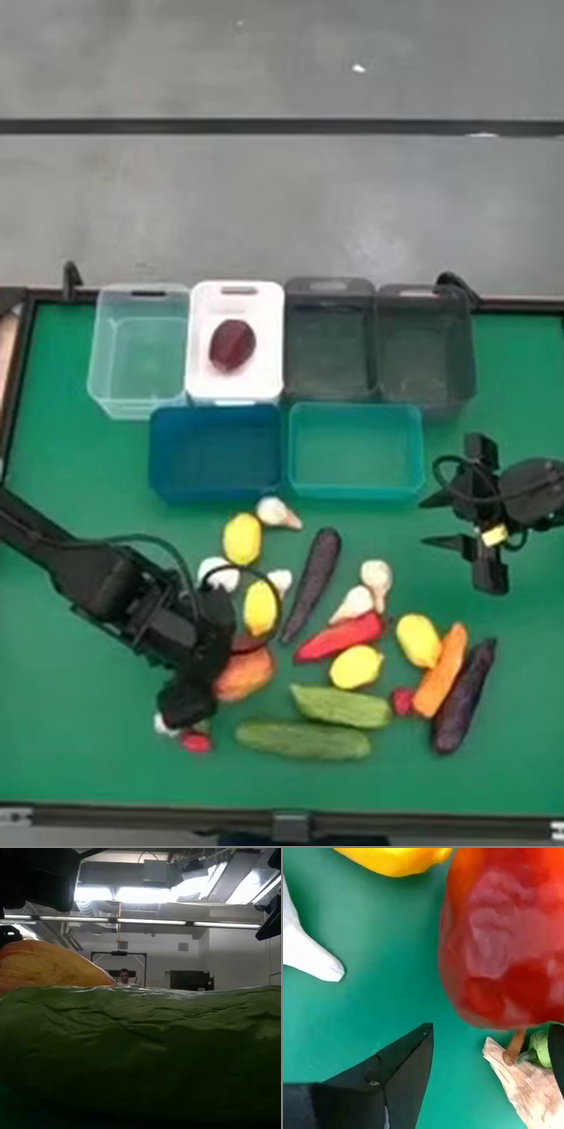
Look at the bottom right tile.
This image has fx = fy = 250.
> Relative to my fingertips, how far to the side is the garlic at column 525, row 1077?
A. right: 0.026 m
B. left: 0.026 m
A.
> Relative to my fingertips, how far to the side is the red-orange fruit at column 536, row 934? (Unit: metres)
Right: 0.014 m
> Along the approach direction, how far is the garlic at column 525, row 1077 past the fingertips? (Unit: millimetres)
20 mm
